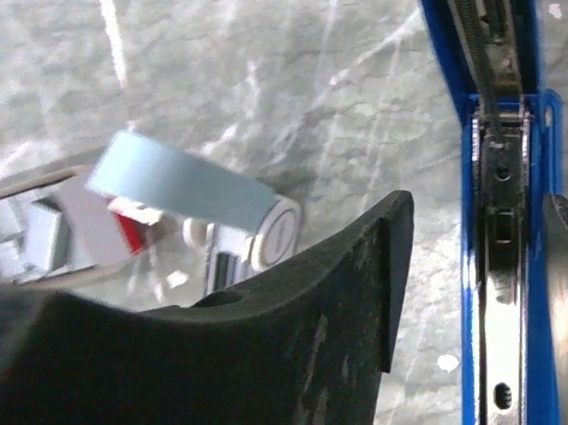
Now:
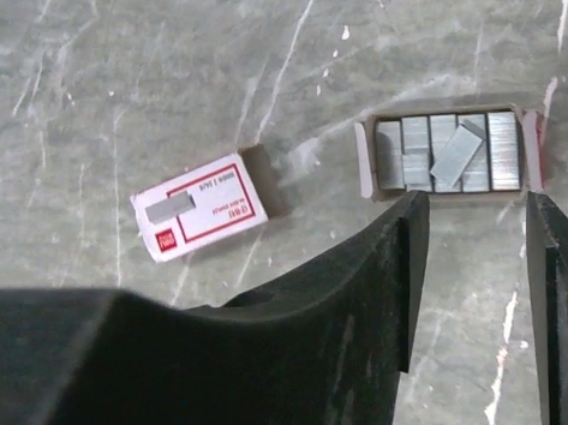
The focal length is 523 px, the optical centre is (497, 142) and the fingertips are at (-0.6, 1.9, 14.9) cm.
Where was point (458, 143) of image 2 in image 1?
[38, 223]
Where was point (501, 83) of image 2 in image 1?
[83, 140]
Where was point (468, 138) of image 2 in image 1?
[45, 216]
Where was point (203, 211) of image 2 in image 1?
out of view
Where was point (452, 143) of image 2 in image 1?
[34, 223]
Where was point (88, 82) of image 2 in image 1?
out of view
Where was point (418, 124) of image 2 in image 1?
[4, 207]
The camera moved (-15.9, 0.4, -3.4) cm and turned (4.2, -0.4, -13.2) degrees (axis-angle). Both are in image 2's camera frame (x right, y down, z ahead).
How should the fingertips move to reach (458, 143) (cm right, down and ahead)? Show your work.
Same point in image 1: (38, 223)
Lens distortion: small
Corrected for the turn = (38, 223) rotated by (-4.2, 0.4, 13.2) degrees = (31, 154)
Disparity in x = 31 - 458 = -427 px
Pixels from centre = 31 - 497 = -466 px
Depth = (focal length * move right - pixels from centre * move ahead) / disparity = (523 * (-15.9) - (-466) * (-3.4)) / (-427) = (-8315.7 - 1584.4) / (-427) = -9900.1 / (-427) = 23.2 cm
Right of the camera = (x - centre x) * depth / focal length = (458 - 497) * 23.2 / 523 = -1.7 cm
Down from the camera = (y - centre y) * depth / focal length = (143 - 142) * 23.2 / 523 = 0.0 cm
From the fingertips = (right, down, depth) - fingertips = (-1.7, 0.0, 23.2) - (-0.6, 1.9, 14.9) = (-1.1, -1.9, 8.3) cm
Would closing now pinch that exact spot? no
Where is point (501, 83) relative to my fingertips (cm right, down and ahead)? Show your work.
Same point in image 1: (83, 140)
Lens distortion: small
Corrected for the turn = (83, 140) rotated by (-4.2, 0.4, 13.2) degrees = (97, 85)
Disparity in x = 97 - 501 = -404 px
Pixels from centre = 97 - 497 = -400 px
Depth = (focal length * move right - pixels from centre * move ahead) / disparity = (523 * (-15.9) - (-400) * (-3.4)) / (-404) = (-8315.7 - 1360) / (-404) = -9675.7 / (-404) = 23.9 cm
Right of the camera = (x - centre x) * depth / focal length = (501 - 497) * 23.9 / 523 = 0.2 cm
Down from the camera = (y - centre y) * depth / focal length = (83 - 142) * 23.9 / 523 = -2.7 cm
From the fingertips = (right, down, depth) - fingertips = (0.2, -2.7, 23.9) - (-0.6, 1.9, 14.9) = (0.8, -4.6, 9.0) cm
Would closing now pinch that exact spot? no
